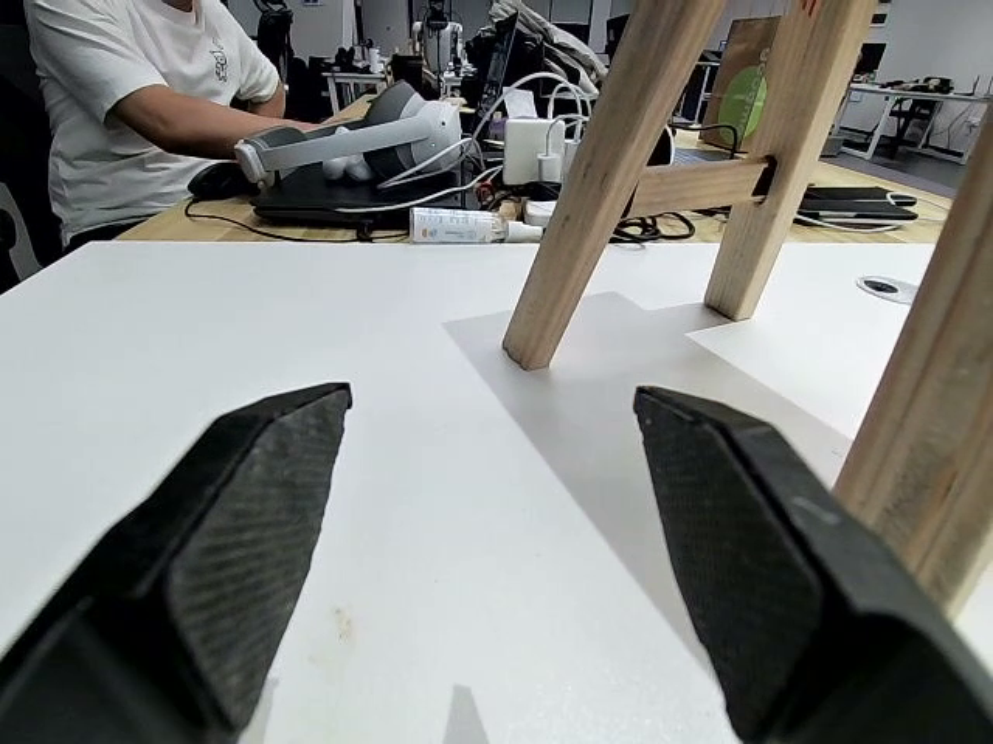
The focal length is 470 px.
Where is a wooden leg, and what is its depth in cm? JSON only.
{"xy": [667, 31], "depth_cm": 19.7}
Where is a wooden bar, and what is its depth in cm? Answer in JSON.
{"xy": [705, 185], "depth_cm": 28.3}
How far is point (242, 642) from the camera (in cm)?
6.2
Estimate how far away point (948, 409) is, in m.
0.131
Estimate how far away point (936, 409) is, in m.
0.133
